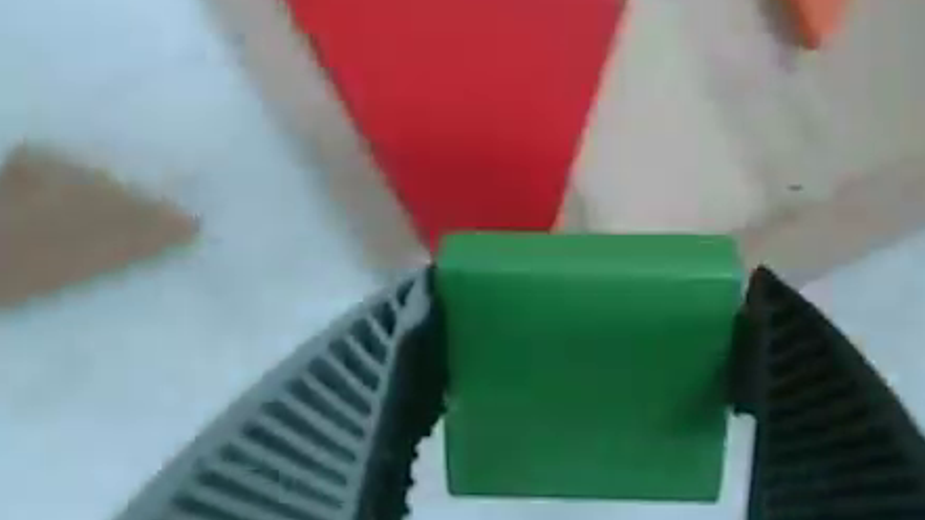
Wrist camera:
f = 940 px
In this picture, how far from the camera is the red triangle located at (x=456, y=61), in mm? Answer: Roughly 155 millimetres from the viewpoint.
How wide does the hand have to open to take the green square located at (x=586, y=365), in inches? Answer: Around 1.4 inches, I'd say.
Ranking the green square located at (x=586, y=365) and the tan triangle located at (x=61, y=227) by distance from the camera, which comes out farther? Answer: Probably the tan triangle.
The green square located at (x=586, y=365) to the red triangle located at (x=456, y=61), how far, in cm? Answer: Somewhere around 5.8 centimetres.
